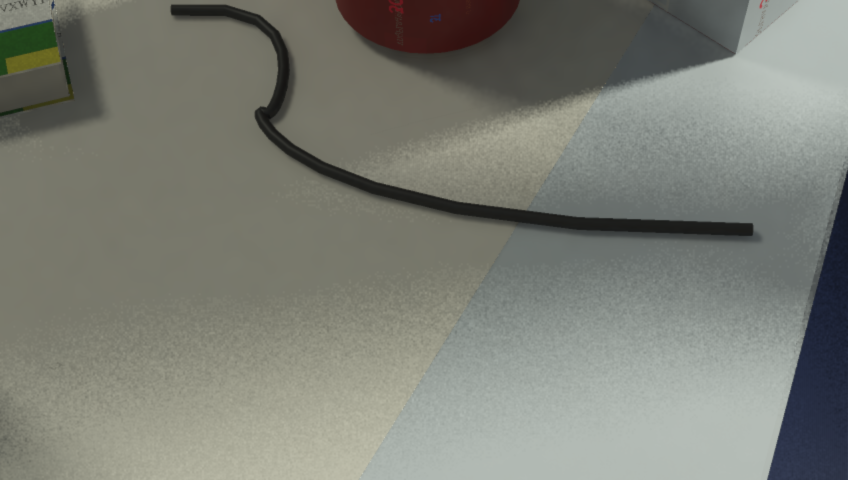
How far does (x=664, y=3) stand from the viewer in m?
0.486

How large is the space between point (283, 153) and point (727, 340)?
16.8 centimetres

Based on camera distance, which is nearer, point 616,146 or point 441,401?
point 441,401

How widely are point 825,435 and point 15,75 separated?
82.3 cm

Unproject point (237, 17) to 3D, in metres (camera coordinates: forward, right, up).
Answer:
(0.489, -0.073, 0.087)

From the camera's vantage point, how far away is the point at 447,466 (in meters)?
0.378

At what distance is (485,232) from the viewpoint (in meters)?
0.429

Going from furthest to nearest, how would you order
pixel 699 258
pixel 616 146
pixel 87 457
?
pixel 616 146
pixel 699 258
pixel 87 457

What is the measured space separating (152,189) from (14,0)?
9.7 centimetres

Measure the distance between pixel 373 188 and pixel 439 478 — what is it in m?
0.110

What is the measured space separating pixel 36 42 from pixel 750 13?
0.859 ft

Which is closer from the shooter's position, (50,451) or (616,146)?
(50,451)

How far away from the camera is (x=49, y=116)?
464 mm

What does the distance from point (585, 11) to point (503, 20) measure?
0.037 meters

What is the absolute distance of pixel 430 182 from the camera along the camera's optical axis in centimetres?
44.2

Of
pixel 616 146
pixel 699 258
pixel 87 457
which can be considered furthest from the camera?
pixel 616 146

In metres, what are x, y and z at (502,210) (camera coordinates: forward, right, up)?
(0.428, 0.027, 0.010)

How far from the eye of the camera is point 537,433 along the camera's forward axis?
0.384 meters

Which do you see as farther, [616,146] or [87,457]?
[616,146]

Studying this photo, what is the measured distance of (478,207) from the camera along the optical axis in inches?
16.90

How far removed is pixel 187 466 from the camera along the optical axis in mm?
380

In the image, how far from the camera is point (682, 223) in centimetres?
42.3

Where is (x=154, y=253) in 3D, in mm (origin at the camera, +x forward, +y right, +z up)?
(426, -92, -5)
